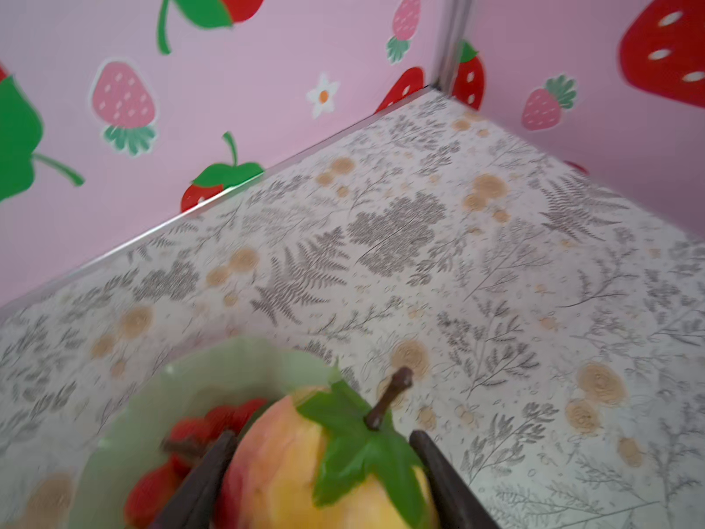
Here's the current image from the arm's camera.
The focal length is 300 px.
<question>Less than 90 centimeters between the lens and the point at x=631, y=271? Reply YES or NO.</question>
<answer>YES</answer>
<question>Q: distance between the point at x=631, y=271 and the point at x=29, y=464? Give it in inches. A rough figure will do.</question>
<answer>27 inches</answer>
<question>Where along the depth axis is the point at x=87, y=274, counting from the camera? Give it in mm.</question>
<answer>376 millimeters</answer>
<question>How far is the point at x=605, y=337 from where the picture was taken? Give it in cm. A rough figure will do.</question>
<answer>33 centimeters</answer>
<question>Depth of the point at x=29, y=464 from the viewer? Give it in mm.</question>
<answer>259 millimeters</answer>
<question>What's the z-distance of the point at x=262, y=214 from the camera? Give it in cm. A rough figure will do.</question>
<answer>43 centimeters</answer>
